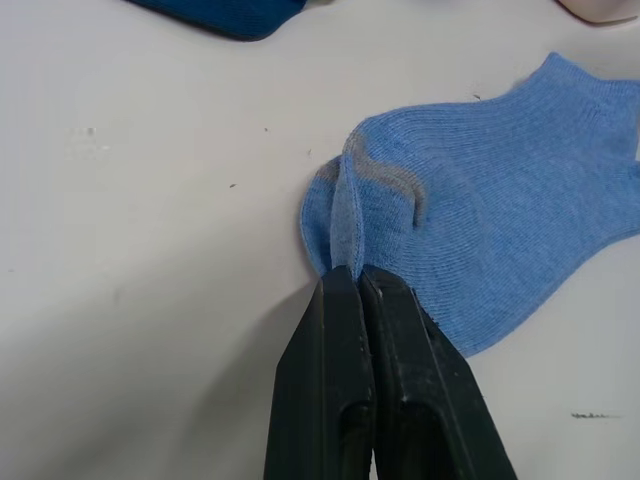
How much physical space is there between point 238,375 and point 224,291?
22 millimetres

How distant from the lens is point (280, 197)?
12.7 cm

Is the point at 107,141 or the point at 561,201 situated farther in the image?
the point at 561,201

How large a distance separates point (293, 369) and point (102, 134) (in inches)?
3.83

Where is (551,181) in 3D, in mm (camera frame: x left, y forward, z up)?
(-98, 166, 25)

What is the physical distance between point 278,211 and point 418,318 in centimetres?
6.5

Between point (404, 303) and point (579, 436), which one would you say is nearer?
point (404, 303)

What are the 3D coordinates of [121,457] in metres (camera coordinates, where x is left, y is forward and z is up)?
(0.041, 0.083, -0.046)

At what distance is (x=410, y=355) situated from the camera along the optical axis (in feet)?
0.209

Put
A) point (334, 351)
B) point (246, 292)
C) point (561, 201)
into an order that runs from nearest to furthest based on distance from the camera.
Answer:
point (334, 351) < point (246, 292) < point (561, 201)

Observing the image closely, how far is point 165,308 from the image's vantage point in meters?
0.100

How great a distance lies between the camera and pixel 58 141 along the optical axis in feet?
0.371

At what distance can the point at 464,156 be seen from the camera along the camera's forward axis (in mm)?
150

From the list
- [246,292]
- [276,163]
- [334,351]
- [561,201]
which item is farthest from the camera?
[561,201]

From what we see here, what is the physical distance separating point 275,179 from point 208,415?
0.072 meters

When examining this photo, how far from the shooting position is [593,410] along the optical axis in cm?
12.9

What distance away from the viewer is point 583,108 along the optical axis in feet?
0.637

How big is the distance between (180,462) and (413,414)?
2.25 inches

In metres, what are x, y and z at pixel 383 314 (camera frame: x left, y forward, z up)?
(-0.012, 0.071, -0.013)

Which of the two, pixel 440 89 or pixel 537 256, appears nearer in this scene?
pixel 537 256

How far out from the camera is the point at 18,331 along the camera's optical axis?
0.087 m

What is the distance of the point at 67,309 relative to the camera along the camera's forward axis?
9.3 centimetres
